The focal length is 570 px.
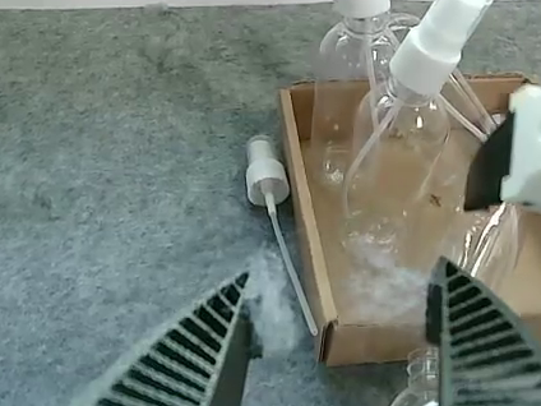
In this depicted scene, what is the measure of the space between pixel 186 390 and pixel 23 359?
0.199 meters

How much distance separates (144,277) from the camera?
0.964 ft

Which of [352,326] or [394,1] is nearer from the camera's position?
[352,326]

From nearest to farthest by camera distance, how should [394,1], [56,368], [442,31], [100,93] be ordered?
[442,31]
[56,368]
[100,93]
[394,1]

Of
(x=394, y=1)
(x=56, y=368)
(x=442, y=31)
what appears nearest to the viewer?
(x=442, y=31)

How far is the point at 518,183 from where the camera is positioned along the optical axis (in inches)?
7.08

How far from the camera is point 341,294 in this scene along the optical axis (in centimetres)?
29.2

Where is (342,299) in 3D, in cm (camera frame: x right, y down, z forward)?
(3.6, 4.9, 29.0)

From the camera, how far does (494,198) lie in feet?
0.665

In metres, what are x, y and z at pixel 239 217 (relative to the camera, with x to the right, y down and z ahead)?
(-0.017, 0.008, 0.321)

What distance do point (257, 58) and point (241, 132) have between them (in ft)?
0.253

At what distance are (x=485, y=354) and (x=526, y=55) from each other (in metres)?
0.390

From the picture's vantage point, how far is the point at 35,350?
269 millimetres

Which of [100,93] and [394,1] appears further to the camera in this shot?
[394,1]

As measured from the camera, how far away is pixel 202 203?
0.326 m

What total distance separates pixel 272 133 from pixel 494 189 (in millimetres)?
185

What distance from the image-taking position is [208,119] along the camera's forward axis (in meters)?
0.371

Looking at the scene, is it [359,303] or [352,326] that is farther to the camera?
[359,303]

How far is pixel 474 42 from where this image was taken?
0.430 meters

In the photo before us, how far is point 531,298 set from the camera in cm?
29.2

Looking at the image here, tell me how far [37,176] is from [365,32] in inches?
7.85

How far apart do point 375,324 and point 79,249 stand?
15.8 cm

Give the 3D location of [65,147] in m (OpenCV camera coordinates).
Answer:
(-0.122, -0.033, 0.350)
